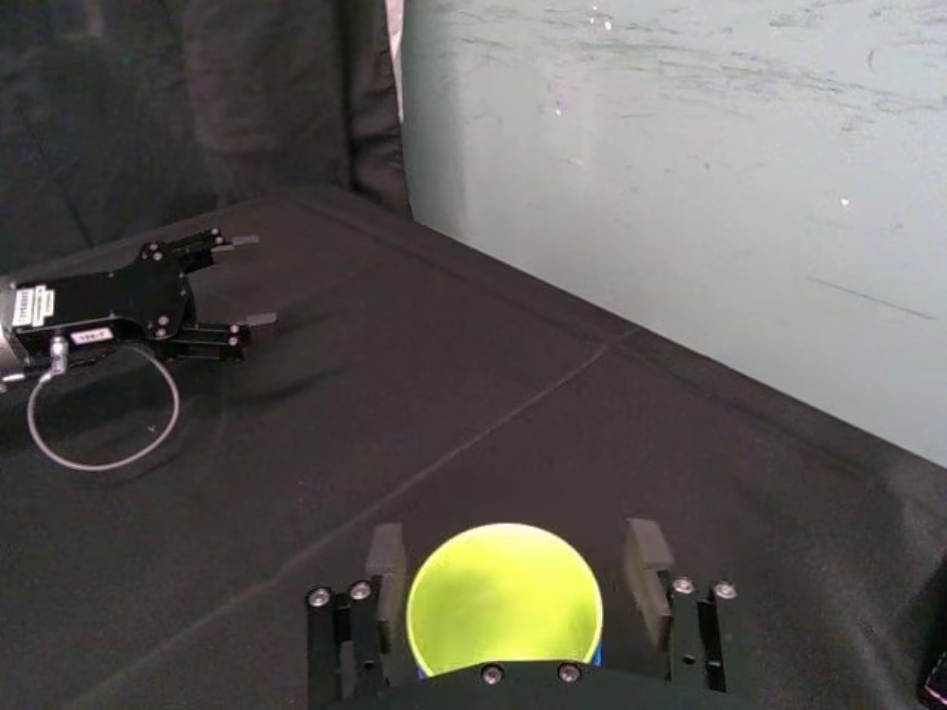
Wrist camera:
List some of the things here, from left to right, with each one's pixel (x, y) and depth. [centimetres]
- black object: [52, 323], 34.7 cm
- black object: [120, 117], 67.5 cm
- black object: [385, 558], 15.4 cm
- yellow-green cup: [494, 592], 23.7 cm

